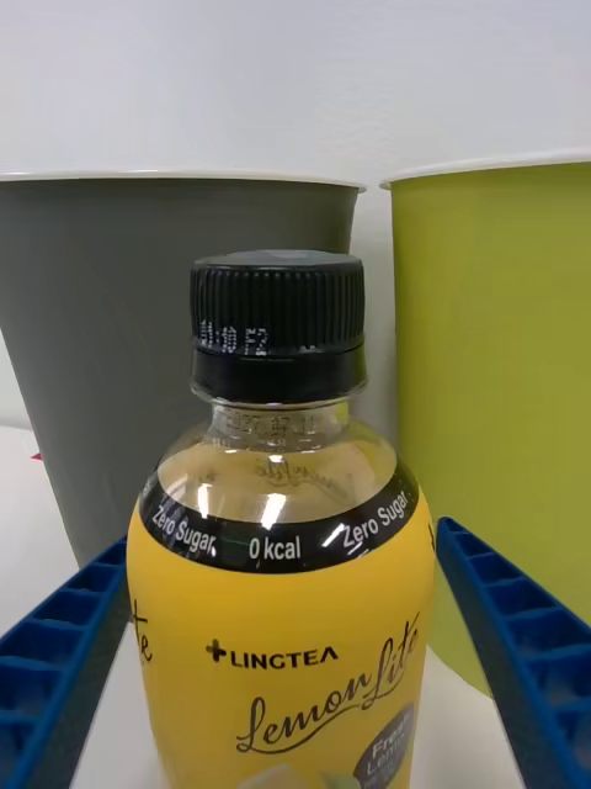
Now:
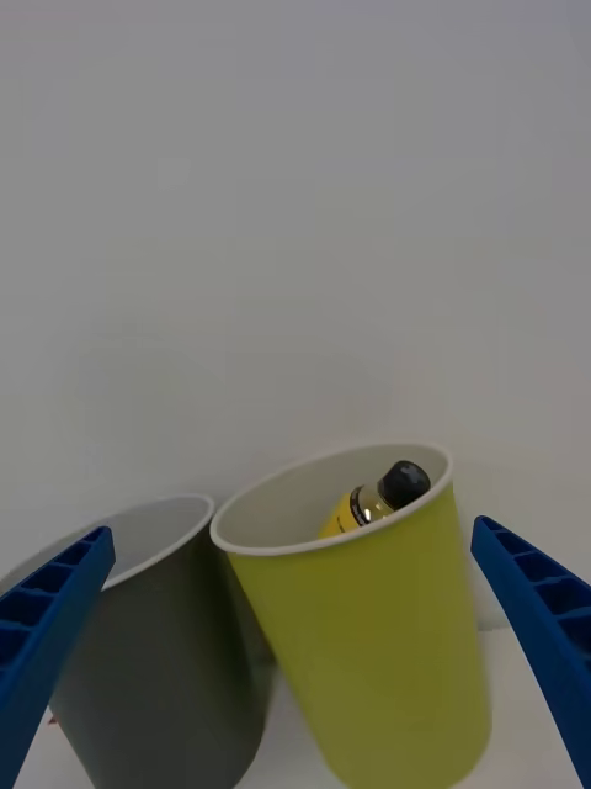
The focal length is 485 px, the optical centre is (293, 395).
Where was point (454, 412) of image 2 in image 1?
out of view
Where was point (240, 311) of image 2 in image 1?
out of view
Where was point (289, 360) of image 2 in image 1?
out of view
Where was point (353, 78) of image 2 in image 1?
out of view
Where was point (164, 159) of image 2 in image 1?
out of view
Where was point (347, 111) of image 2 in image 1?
out of view
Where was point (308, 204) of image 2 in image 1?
out of view
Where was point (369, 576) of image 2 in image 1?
out of view
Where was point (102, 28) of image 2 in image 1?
out of view
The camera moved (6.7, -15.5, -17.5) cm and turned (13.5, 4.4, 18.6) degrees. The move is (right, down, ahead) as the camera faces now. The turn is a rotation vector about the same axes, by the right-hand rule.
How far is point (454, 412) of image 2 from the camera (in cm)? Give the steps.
Same point in image 1: out of view, so can't triangulate
Estimated depth ≈ 47.6 cm
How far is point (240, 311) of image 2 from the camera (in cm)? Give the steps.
Same point in image 1: out of view, so can't triangulate
Estimated depth ≈ 48.7 cm
